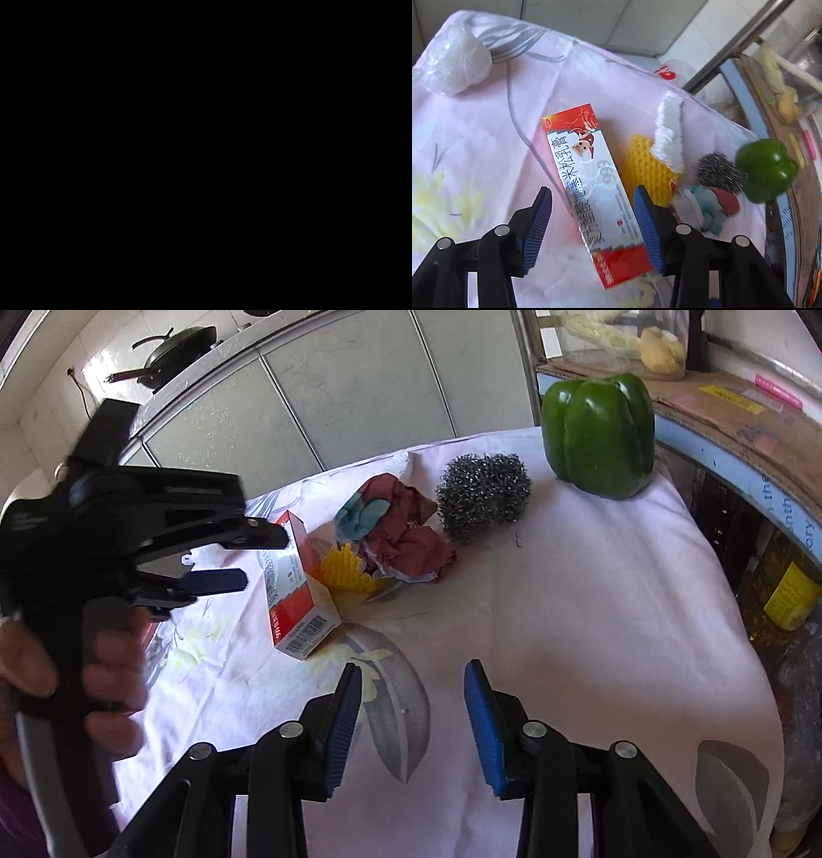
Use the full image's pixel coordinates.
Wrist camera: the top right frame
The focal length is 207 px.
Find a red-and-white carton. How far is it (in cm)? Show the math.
Location: (592, 187)
Edges: (570, 205), (622, 185)
Span in the image = sqrt((622 - 570)^2 + (205 - 185)^2) = 56 px
Actual span: about 3.9 cm
Depth = focal length * actual span / span in the image = 207 * 3.9 / 56 = 14.4 cm
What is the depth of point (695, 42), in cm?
84.1
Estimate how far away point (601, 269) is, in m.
0.121
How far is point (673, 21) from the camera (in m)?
0.807
